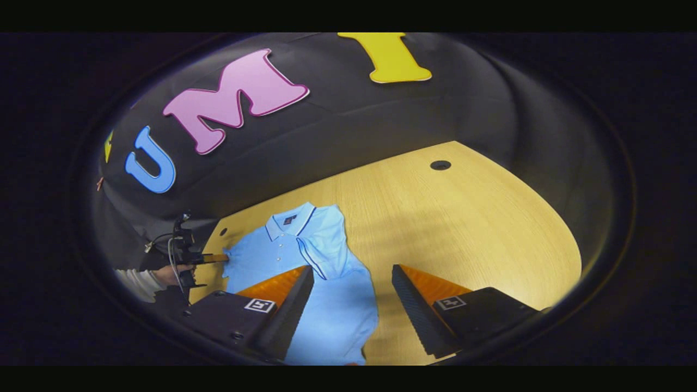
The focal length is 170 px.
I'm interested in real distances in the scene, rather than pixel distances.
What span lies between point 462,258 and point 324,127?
0.47m

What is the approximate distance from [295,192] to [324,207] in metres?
0.20

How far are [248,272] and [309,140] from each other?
462mm

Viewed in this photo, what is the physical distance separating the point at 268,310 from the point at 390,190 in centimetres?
39.6

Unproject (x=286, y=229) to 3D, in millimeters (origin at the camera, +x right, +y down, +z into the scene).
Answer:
(-173, 64, 434)

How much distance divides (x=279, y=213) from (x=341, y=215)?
0.24m

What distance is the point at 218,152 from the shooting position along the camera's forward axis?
35.3cm

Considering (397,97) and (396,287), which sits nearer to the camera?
(396,287)

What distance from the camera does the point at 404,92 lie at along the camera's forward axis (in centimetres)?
31.0

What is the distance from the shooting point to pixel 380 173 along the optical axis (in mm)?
479

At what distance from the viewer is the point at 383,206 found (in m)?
0.38

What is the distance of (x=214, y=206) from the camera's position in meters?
0.56

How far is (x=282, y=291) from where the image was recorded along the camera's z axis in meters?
0.09

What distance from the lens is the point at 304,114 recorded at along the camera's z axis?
34.5 cm

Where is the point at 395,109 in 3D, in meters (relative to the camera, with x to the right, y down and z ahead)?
(0.131, -0.322, 0.366)

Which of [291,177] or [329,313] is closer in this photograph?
[329,313]

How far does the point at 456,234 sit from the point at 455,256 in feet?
0.16

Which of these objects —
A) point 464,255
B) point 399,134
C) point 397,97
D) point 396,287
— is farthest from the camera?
point 399,134

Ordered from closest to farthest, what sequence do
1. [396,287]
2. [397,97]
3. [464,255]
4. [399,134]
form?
[396,287], [464,255], [397,97], [399,134]

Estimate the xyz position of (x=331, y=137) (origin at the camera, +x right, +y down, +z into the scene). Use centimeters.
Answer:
(-4.9, -23.4, 43.2)

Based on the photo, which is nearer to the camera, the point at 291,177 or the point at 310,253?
the point at 310,253

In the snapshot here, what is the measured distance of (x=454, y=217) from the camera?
0.28m

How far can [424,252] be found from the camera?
0.851 feet
